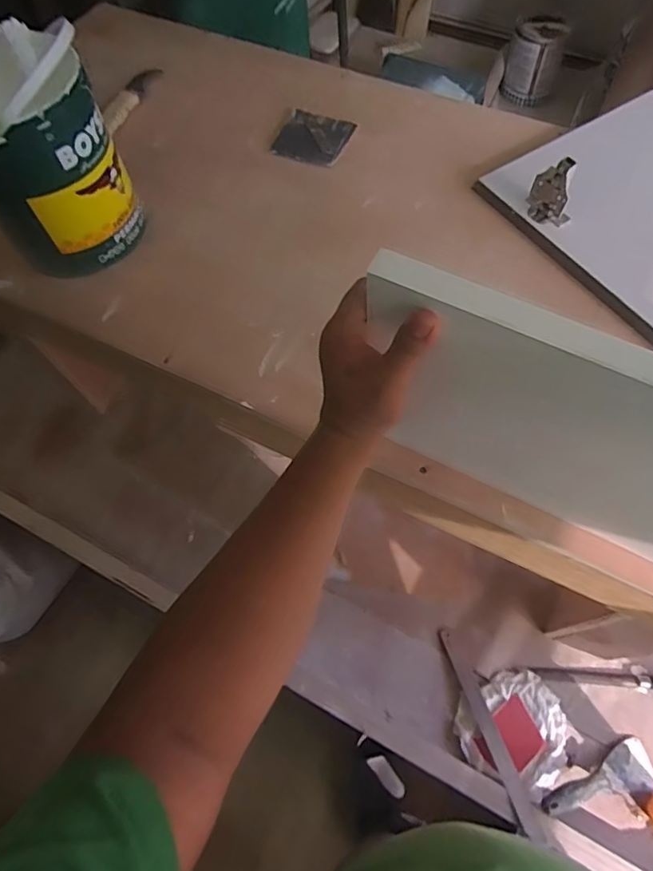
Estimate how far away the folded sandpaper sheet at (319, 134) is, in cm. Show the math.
Opposite edges: (279, 129), (346, 146)
True size ≈ 10.2 cm
Size in pixels = √((346 - 279)² + (146 - 129)²) = 69 px
Focal length ≈ 530 px
Distance = focal length · true size / size in pixels = 530 · 10.2 / 69 = 78.3 cm
